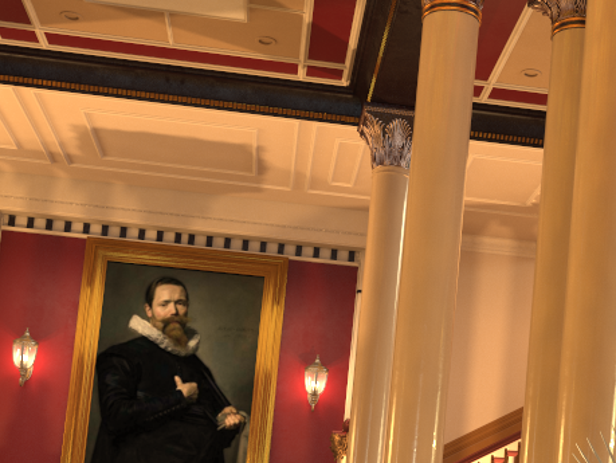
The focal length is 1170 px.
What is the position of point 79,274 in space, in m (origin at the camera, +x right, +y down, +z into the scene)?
(-2.85, 0.58, 15.14)

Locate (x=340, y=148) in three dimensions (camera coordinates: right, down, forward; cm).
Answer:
(35, -87, 1295)

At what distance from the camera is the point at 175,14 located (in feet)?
32.8

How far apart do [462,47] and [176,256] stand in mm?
8377

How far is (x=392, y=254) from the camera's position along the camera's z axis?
10291 mm

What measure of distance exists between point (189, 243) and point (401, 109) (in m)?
5.52

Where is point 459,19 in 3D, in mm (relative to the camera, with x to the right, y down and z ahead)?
(916, -1269, 7391)

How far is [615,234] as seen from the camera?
6213mm

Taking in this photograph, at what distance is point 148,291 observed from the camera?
49.5 feet

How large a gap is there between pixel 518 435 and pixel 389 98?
352 centimetres

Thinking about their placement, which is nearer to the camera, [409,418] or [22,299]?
[409,418]

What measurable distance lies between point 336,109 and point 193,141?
2656 mm

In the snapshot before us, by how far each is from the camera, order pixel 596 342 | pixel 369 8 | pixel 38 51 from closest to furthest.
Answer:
pixel 596 342
pixel 369 8
pixel 38 51

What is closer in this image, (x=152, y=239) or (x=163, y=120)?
(x=163, y=120)

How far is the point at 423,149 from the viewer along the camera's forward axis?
23.7 ft

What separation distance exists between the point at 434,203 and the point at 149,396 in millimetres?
8435

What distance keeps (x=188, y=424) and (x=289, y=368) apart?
1.45 m

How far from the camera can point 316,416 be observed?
14783mm

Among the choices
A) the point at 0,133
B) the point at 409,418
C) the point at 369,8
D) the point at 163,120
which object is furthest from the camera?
the point at 0,133

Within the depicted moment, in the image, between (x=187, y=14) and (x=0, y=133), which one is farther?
(x=0, y=133)

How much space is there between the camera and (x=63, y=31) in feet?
34.5

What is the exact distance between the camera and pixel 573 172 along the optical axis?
7.17m

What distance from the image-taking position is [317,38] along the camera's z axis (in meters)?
10.1
